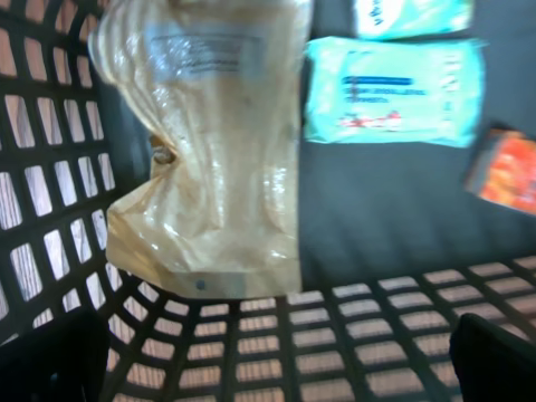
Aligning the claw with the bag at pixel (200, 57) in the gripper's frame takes 4.4 cm to the left and 5.5 cm up.
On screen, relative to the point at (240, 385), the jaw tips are higher.
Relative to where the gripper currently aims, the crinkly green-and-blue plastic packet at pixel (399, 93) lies 8.5 cm to the right and 2.9 cm up.
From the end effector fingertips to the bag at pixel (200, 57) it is 17.2 cm.
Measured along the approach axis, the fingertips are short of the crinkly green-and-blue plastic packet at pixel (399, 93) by 18.7 cm.
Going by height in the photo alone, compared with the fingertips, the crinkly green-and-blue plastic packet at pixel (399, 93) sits higher.
